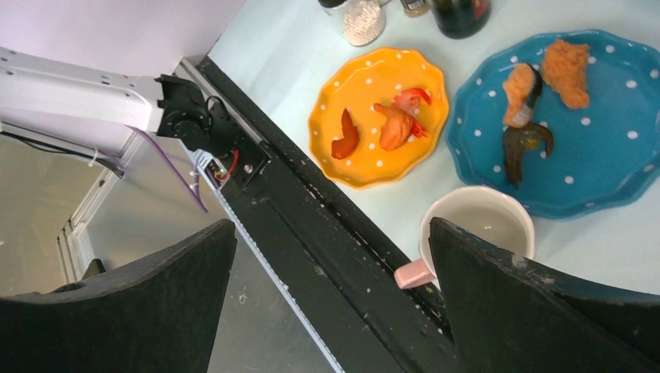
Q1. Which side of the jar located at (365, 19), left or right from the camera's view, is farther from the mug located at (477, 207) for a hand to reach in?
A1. left

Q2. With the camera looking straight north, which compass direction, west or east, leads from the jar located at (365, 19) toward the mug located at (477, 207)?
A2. east

